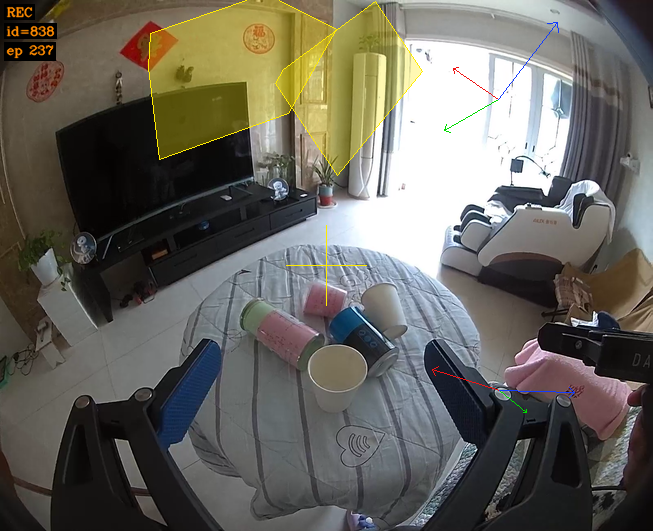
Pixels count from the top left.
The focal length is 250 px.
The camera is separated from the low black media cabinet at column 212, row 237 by 1.7 metres.
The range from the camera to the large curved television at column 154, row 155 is 1.3 metres.
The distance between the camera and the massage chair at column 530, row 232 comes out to 1.2 metres.
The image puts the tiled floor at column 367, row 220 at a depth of 2.3 metres.
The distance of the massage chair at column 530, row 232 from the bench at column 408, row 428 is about 1.6 metres.
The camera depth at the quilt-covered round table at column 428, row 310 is 0.5 metres.
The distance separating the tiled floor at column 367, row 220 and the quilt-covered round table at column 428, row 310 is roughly 2.0 metres.
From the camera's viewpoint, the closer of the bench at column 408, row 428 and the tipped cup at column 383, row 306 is the bench.
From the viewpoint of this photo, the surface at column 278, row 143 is 2.1 metres away.
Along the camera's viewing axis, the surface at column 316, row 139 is 2.3 metres out.
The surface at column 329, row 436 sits 0.3 metres from the camera.
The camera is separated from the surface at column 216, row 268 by 1.7 metres.
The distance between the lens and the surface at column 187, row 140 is 1.4 metres.
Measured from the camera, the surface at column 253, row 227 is 1.9 metres away.
